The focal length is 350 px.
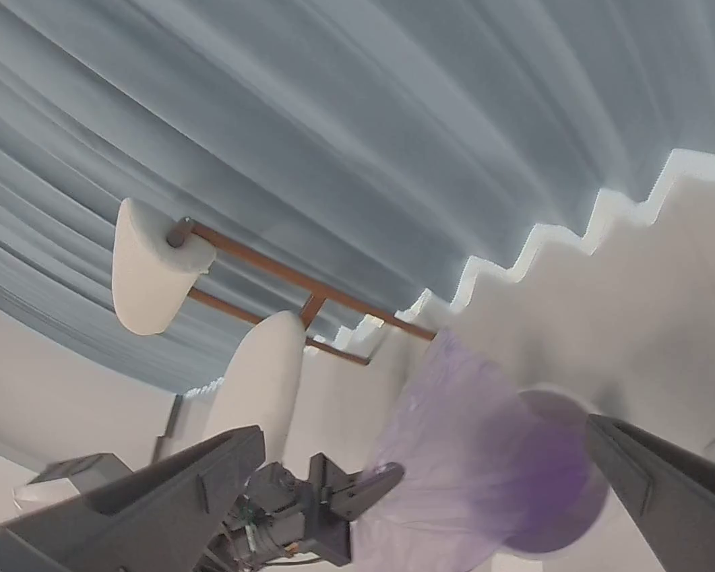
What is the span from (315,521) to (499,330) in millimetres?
630

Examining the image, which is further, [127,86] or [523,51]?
[127,86]

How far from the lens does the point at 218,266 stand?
1055 mm

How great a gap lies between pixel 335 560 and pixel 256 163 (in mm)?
610

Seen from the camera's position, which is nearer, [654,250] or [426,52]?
[426,52]

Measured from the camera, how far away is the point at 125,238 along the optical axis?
0.535 m

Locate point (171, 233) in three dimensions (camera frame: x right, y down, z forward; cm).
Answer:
(-29.8, -7.8, 53.4)

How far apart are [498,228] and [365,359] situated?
2.059 ft

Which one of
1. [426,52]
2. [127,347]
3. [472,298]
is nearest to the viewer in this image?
[426,52]

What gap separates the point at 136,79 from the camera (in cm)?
51.8

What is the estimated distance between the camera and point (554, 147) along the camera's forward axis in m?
0.528

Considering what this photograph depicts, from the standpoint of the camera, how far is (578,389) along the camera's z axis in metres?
0.568

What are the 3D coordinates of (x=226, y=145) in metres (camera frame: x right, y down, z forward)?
(-0.241, -0.245, 0.594)

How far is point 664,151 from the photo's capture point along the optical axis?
470 mm

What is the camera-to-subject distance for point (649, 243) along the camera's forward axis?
530 millimetres

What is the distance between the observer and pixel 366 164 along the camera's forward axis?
2.124 ft

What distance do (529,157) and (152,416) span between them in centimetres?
364.6

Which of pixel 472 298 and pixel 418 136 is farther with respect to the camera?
pixel 472 298

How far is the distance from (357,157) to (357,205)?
0.410ft

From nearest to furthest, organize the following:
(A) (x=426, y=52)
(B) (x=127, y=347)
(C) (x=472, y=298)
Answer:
(A) (x=426, y=52)
(C) (x=472, y=298)
(B) (x=127, y=347)

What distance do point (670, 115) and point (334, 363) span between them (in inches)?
49.32

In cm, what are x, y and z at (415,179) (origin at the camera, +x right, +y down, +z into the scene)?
(10.7, -20.2, 64.1)

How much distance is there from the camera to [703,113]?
374 mm
